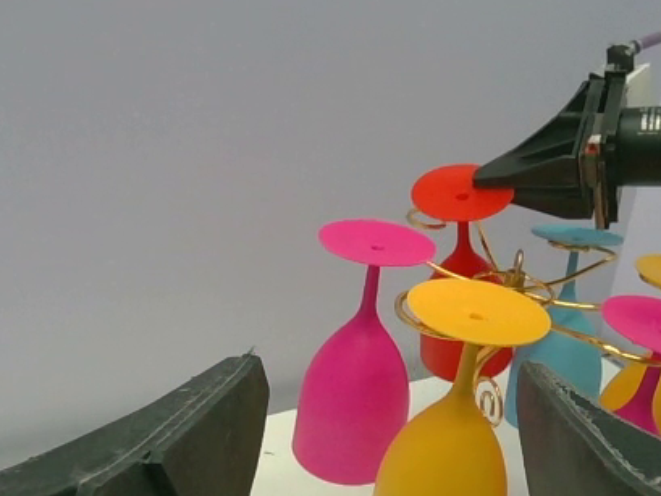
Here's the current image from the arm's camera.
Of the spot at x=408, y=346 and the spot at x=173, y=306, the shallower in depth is the spot at x=173, y=306.
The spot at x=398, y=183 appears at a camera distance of 797 mm.
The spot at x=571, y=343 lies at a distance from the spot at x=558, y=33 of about 483 mm.
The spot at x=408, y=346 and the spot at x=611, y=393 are 500 mm apart.
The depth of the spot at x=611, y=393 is 426 mm.
